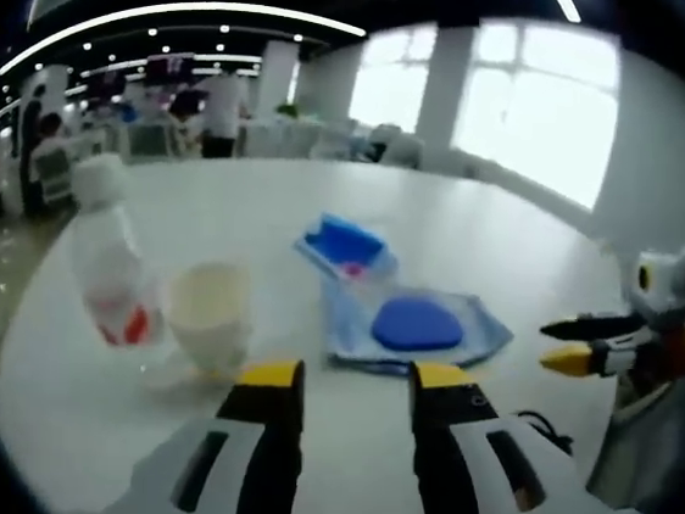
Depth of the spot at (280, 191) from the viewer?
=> 60.4 centimetres
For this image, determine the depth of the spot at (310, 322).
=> 26.6 centimetres
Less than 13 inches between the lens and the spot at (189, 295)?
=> yes
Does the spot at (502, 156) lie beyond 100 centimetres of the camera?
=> yes
